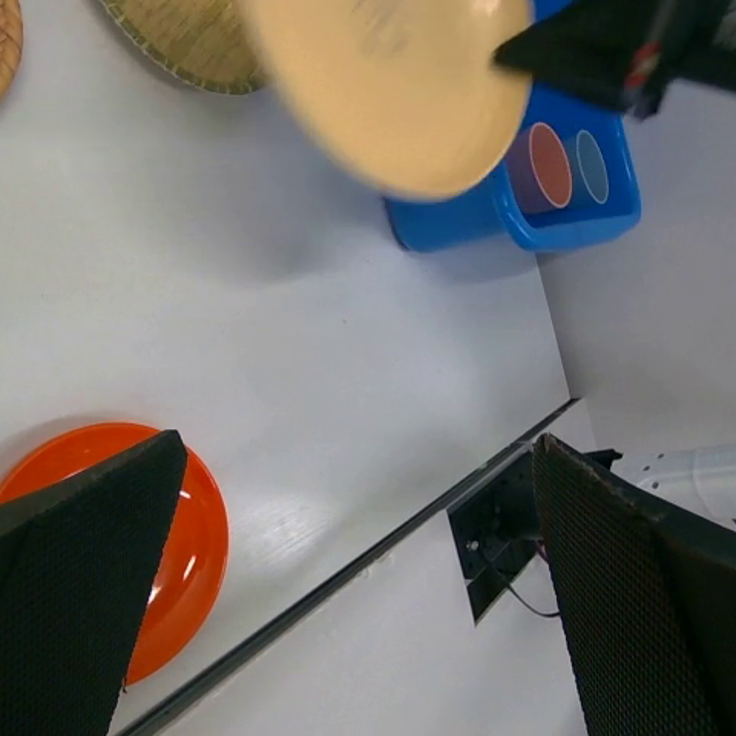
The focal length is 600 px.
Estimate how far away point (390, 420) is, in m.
0.57
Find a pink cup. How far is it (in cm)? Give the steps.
Position in the image: (540, 175)
Edge pixels: (529, 128), (549, 208)
Span in pixels = √((549 - 529)² + (208 - 128)²) = 82 px
Actual span ≈ 7.9 cm
Distance = focal length × actual span / span in pixels = 600 × 7.9 / 82 = 57.8 cm
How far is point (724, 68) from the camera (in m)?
0.32
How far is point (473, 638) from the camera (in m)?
0.61
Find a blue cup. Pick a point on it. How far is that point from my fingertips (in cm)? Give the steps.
Where the fingertips would meet: at (354, 441), depth ≈ 14.9 cm
Blue cup: at (591, 183), depth ≈ 68.9 cm
Ahead = object depth - fingertip depth = 68.9 - 14.9 = 54.0 cm
Right of the fingertips ≈ 25.0 cm
Down from the fingertips ≈ -23.5 cm
Straight-line distance = √(ahead² + right² + down²) = √(54.0² + 25.0² + (-23.5)²) = 64.0 cm
